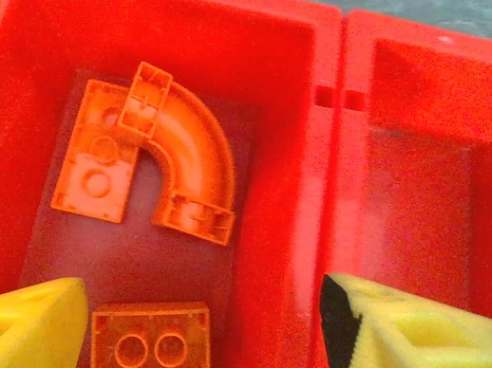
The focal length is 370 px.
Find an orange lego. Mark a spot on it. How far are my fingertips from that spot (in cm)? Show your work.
Where the fingertips would meet: pixel (198, 295), depth ≈ 9.4 cm
Orange lego: pixel (142, 341), depth ≈ 14.8 cm
Forward = object depth − fingertip depth = 14.8 − 9.4 = 5.4 cm
Right of the fingertips ≈ -2.2 cm
Down from the fingertips ≈ 3.9 cm
Total distance = √(forward² + right² + down²) = √(5.4² + (-2.2)² + 3.9²) = 7.0 cm
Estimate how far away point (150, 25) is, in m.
0.14
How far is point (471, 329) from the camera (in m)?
0.06
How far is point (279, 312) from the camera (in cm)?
10.8
